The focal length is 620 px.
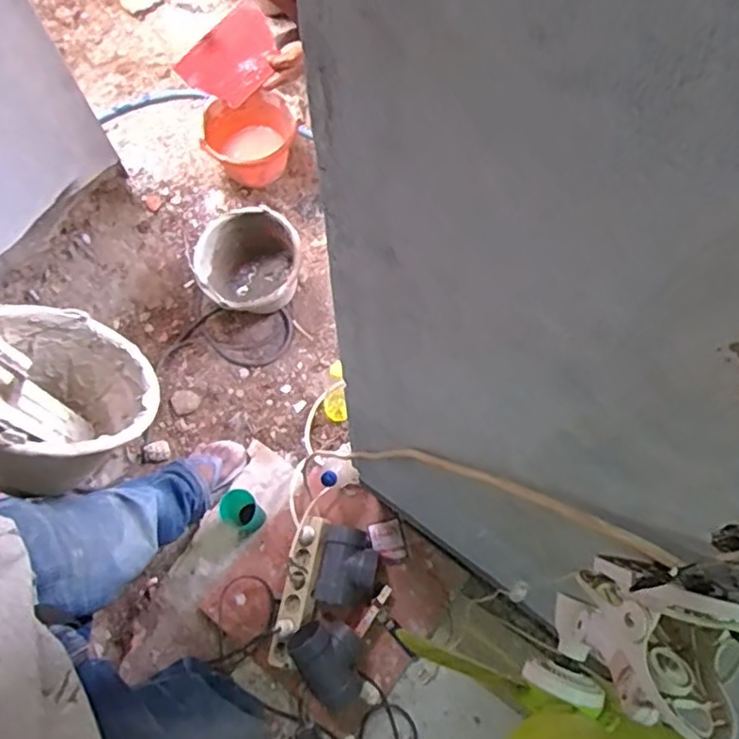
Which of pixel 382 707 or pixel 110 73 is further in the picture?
pixel 110 73

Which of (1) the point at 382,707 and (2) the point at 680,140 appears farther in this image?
(1) the point at 382,707

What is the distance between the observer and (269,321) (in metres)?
1.485

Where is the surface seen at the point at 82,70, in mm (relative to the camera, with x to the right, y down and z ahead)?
(-820, -853, 1782)

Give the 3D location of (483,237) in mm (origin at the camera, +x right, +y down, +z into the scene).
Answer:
(52, -60, 282)

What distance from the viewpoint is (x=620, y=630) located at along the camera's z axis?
42.4cm

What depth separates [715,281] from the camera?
0.217m

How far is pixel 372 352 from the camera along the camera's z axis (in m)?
0.501

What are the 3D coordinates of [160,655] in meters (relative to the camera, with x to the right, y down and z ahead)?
(-0.424, 0.581, 1.265)

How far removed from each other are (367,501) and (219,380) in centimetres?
46.1

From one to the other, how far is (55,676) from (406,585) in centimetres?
83.7

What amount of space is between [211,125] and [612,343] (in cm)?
146.3

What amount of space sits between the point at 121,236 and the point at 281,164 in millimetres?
431

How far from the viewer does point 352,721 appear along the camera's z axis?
1180 mm

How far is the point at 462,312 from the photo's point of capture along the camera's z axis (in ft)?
1.138

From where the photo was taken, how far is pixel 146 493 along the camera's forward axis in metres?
1.092

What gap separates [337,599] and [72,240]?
3.393ft

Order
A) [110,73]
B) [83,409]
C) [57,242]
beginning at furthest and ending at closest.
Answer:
[110,73] > [57,242] > [83,409]

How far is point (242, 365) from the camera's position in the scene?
148.2cm

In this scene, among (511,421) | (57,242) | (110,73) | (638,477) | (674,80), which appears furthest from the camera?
(110,73)

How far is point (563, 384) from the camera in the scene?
35.2cm

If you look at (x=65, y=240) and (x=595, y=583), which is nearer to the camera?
(x=595, y=583)

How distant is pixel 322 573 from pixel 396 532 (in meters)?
0.171
